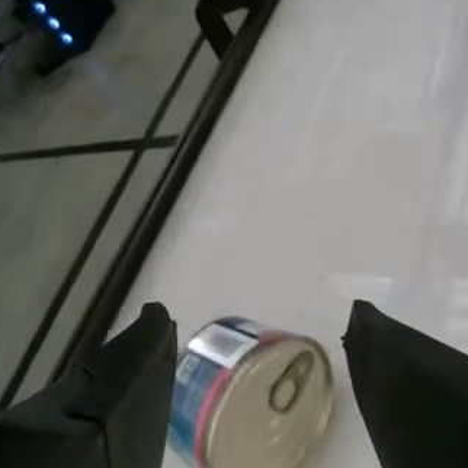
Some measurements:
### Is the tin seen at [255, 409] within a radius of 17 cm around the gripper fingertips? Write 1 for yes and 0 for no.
1

